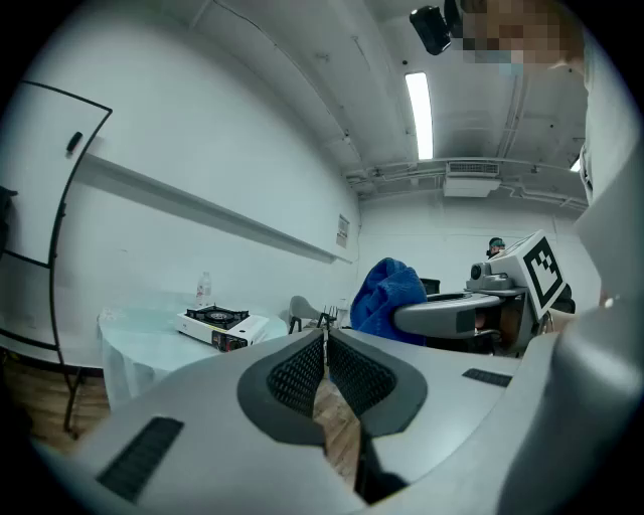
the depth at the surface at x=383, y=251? 2.97 m.
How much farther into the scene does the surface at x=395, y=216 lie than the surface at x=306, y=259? 0.80 m.
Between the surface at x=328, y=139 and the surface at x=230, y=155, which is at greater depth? The surface at x=328, y=139.
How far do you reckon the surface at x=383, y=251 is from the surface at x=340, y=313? 1.51 m.
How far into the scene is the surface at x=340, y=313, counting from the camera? 2.85 m.
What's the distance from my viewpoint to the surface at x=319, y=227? 2.16 m.
